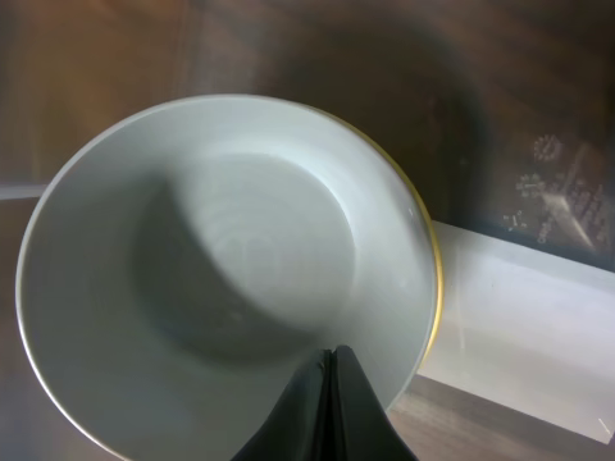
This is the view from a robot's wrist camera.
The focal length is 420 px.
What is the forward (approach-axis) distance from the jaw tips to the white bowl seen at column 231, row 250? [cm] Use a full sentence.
Depth-wise, along the approach, the white bowl seen at column 231, row 250 lies in front of the fingers by 5.5 cm.
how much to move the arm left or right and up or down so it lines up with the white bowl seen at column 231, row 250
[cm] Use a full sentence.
To line the gripper up with the white bowl seen at column 231, row 250, it should move 3.3 cm to the left and 0.5 cm up.
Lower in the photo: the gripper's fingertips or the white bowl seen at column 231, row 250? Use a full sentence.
In the photo, the gripper's fingertips appear lower than the white bowl seen at column 231, row 250.
